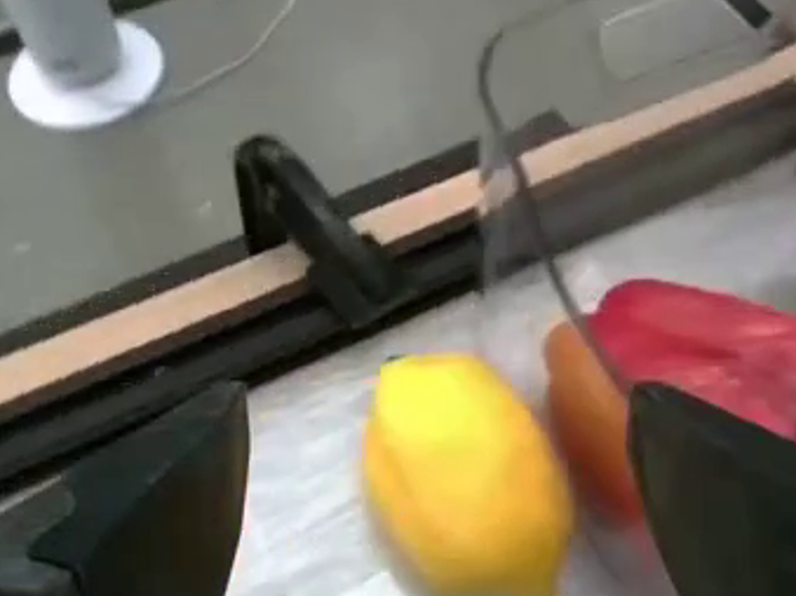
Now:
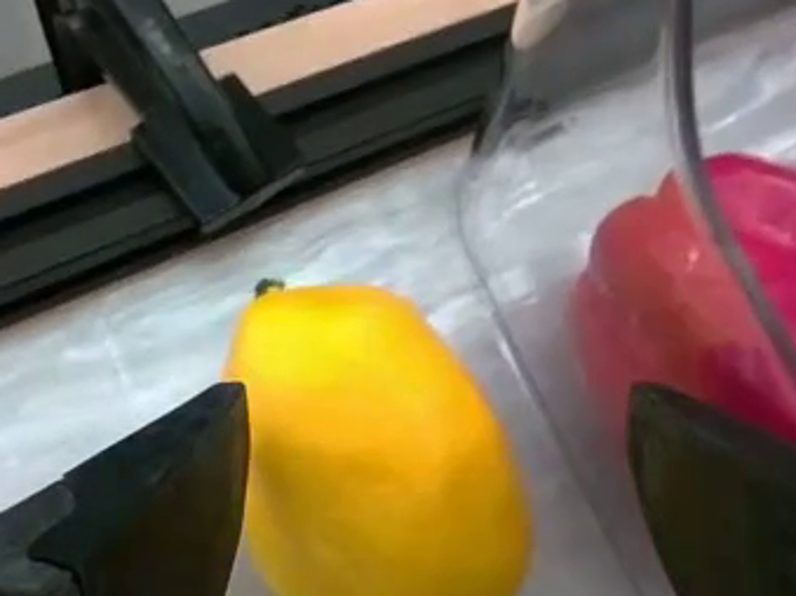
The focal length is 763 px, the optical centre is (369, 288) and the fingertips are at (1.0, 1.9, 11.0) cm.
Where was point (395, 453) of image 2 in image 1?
[472, 458]
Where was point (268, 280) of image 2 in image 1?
[394, 356]
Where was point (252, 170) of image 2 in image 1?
[383, 290]
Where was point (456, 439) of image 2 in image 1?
[513, 448]
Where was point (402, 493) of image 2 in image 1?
[478, 483]
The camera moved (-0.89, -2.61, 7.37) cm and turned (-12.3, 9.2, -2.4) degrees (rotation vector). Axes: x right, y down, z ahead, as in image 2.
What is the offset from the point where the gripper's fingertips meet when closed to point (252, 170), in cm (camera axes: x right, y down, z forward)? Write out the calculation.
Match in image 1: (383, 290)
Lens distortion: small
Corrected for the turn = (383, 290) rotated by (12.3, -9.2, 2.4) degrees = (262, 121)
Shift in y = 121 − 170 = -49 px
Pixels from centre = 121 − 288 = -167 px
Depth = (focal length × move down − pixels from centre × move ahead) / shift = (763 × (-2.61) − (-167) × 7.37) / (-49) = (-1991.43 − (-1230.79)) / (-49) = -760.64 / (-49) = 15.5 cm
Right of the camera = (x − centre x) × depth / focal length = (252 − 369) × 15.5 / 763 = -2.4 cm
Down from the camera = (y − centre y) × depth / focal length = (170 − 288) × 15.5 / 763 = -2.4 cm
From the fingertips = (right, down, depth) − fingertips = (-2.4, -2.4, 15.5) − (1.0, 1.9, 11.0) = (-3.4, -4.3, 4.5) cm
Would closing now pinch that exact spot? no
